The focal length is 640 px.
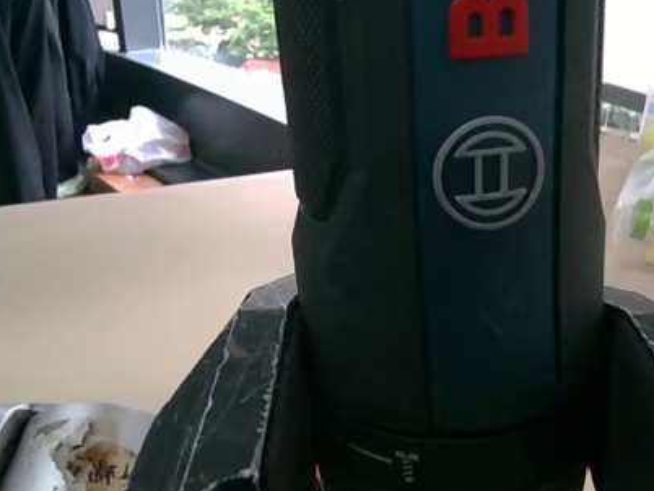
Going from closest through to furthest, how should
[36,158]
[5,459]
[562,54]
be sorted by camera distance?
1. [562,54]
2. [5,459]
3. [36,158]

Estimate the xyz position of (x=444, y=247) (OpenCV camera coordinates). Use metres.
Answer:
(0.012, 0.000, 0.064)

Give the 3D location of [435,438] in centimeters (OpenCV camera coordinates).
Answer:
(1.2, 2.2, 7.3)

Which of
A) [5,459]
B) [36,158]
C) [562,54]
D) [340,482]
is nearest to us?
[562,54]

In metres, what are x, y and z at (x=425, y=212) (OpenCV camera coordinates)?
(0.010, -0.003, 0.063)

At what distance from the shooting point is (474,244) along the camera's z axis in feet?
0.208

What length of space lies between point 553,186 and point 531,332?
16 millimetres

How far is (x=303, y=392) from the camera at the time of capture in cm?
7.6

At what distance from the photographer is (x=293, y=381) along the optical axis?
0.071 m

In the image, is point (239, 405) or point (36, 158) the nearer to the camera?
point (239, 405)

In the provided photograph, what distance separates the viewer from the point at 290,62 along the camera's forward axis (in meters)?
0.066

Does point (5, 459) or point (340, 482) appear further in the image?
point (5, 459)

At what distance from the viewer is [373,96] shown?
0.061 meters

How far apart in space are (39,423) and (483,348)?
0.690 ft

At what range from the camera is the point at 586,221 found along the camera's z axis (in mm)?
66

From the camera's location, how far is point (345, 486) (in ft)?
0.269

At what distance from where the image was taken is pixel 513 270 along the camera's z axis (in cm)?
6.5

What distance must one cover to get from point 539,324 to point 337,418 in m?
0.026

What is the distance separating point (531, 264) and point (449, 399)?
1.7 cm

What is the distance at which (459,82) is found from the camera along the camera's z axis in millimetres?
59

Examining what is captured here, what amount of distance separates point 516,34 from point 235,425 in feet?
0.148

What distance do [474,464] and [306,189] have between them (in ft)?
0.120
